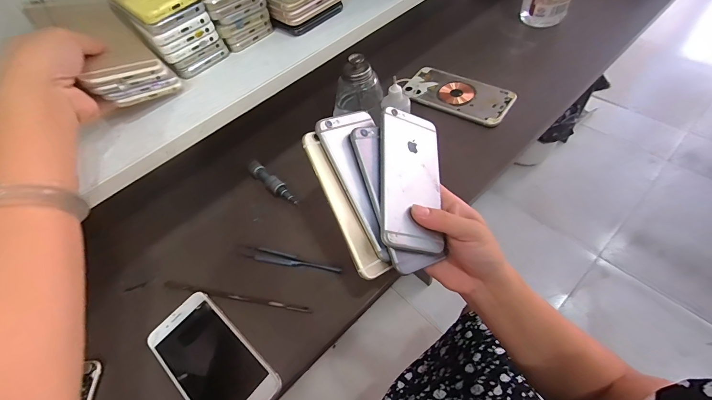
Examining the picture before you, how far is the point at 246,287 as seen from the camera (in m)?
0.348

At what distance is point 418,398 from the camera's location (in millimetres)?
583

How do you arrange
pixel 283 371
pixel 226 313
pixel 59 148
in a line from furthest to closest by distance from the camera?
1. pixel 226 313
2. pixel 283 371
3. pixel 59 148

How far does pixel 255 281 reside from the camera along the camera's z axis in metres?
0.351

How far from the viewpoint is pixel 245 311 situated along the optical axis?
0.334 meters

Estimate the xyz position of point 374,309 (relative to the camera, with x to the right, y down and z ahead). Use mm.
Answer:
(61, 363, 1107)

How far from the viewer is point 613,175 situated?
1.332 metres

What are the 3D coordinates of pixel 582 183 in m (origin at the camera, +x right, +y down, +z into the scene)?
(0.910, -0.068, 1.340)

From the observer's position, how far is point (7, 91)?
0.207 m

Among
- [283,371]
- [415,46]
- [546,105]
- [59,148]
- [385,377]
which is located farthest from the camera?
[385,377]

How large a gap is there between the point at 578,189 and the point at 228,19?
4.708ft

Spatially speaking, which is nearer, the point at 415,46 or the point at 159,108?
the point at 159,108

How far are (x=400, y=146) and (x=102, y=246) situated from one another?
0.455 meters

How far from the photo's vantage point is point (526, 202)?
1.343 m

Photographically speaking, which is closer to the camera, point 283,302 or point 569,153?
point 283,302

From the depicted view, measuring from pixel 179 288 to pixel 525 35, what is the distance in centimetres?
61.4

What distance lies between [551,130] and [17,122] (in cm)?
137.2

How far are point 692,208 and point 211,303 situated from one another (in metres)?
1.658

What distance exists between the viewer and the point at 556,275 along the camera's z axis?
117.6 cm

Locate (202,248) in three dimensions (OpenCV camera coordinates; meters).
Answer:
(-0.175, 0.055, 0.381)

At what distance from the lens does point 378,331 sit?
3.582 feet

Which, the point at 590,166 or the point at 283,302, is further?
the point at 590,166

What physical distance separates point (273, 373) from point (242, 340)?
0.143ft
